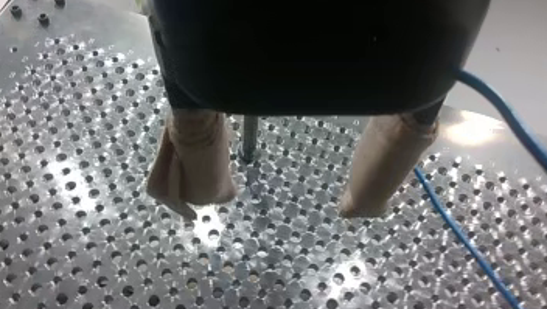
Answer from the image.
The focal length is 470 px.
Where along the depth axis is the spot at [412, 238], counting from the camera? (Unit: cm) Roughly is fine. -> ~37 centimeters
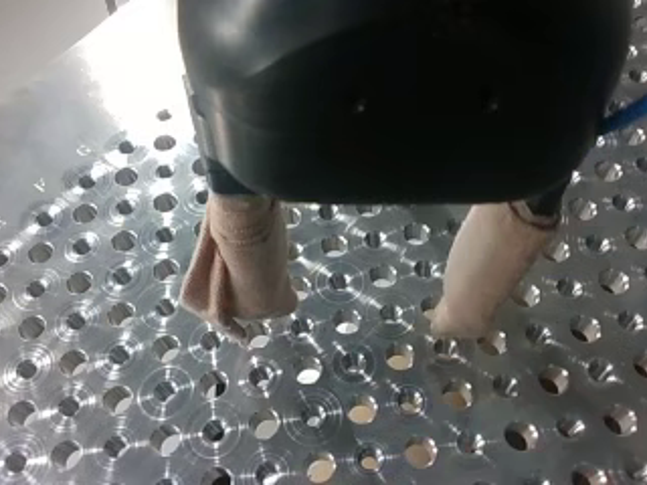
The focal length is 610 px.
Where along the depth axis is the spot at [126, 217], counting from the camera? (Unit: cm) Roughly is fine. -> ~22 centimeters
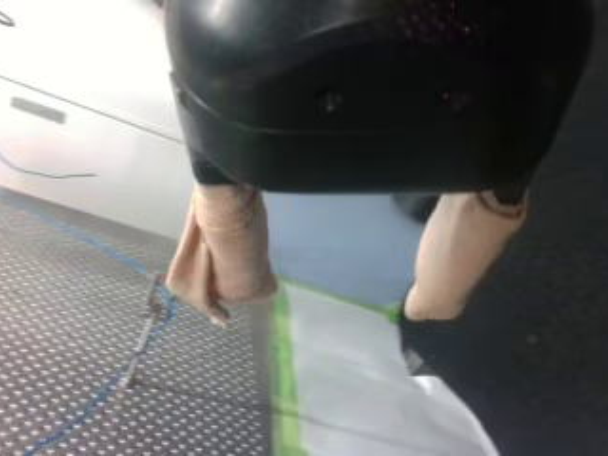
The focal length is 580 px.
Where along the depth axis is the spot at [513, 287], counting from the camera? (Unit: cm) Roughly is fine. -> ~96 centimeters
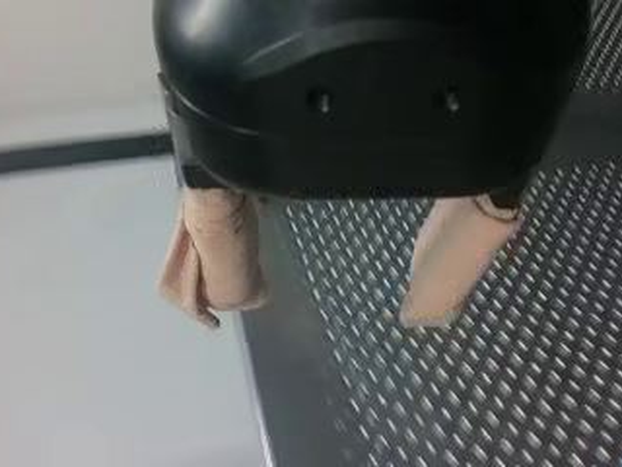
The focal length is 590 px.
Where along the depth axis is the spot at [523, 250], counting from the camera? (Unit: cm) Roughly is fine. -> ~53 centimeters
